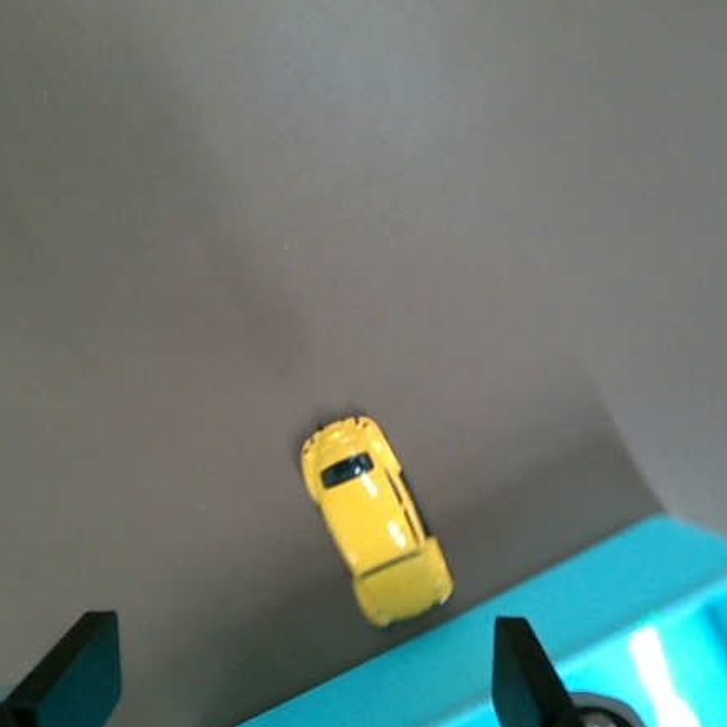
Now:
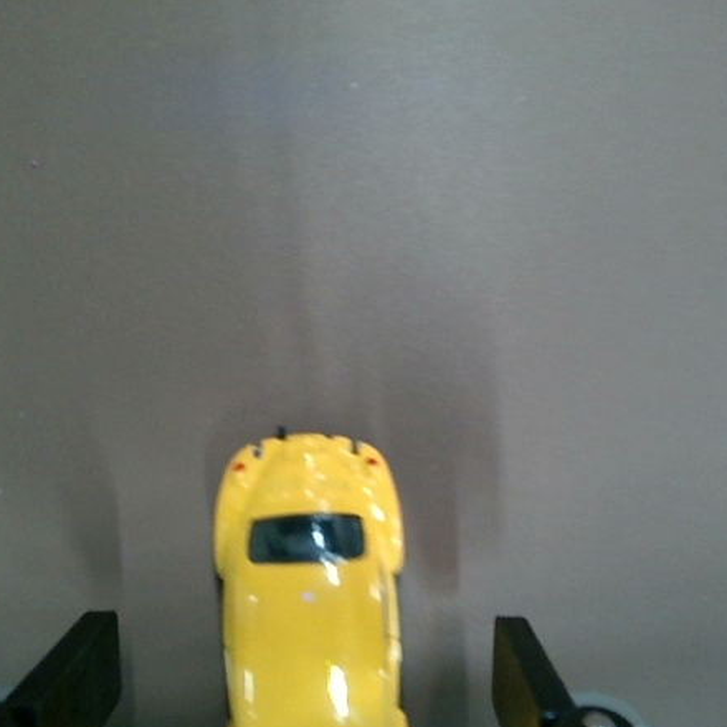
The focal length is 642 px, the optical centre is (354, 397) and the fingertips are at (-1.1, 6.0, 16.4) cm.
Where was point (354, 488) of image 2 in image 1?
[362, 439]
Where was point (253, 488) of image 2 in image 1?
[316, 457]
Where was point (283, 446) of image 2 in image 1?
[323, 433]
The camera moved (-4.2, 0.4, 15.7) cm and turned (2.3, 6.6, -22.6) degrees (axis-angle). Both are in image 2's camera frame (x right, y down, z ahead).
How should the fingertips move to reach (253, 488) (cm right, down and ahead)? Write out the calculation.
In image 1: (316, 457)
Lens distortion: small
With the camera's turn undone = (316, 457) rotated by (-2.3, -6.6, 22.6) degrees = (217, 449)
Shift in y = 449 - 488 = -39 px
Pixels from centre = 449 - 397 = 52 px
Depth = (focal length × move down - pixels from centre × move ahead) / shift = (642 × 0.4 - 52 × 15.7) / (-39) = (256.8 - 816.4) / (-39) = -559.6 / (-39) = 14.3 cm
Right of the camera = (x - centre x) × depth / focal length = (253 - 354) × 14.3 / 642 = -2.2 cm
Down from the camera = (y - centre y) × depth / focal length = (488 - 397) × 14.3 / 642 = 2.0 cm
From the fingertips = (right, down, depth) - fingertips = (-2.2, 2.0, 14.3) - (-1.1, 6.0, 16.4) = (-1.1, -4.0, -2.1) cm
Would closing now pinch that exact spot? no
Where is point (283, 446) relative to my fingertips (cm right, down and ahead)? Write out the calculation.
In image 1: (323, 433)
Lens distortion: small
With the camera's turn undone = (323, 433) rotated by (-2.3, -6.6, 22.6) degrees = (233, 429)
Shift in x = 233 - 283 = -50 px
Pixels from centre = 233 - 354 = -121 px
Depth = (focal length × move right - pixels from centre × move ahead) / shift = (642 × (-4.2) - (-121) × 15.7) / (-50) = (-2696.4 - (-1899.7)) / (-50) = -796.7 / (-50) = 15.9 cm
Right of the camera = (x - centre x) × depth / focal length = (283 - 354) × 15.9 / 642 = -1.8 cm
Down from the camera = (y - centre y) × depth / focal length = (446 - 397) × 15.9 / 642 = 1.2 cm
From the fingertips = (right, down, depth) - fingertips = (-1.8, 1.2, 15.9) - (-1.1, 6.0, 16.4) = (-0.7, -4.8, -0.5) cm
Would closing now pinch that exact spot? no
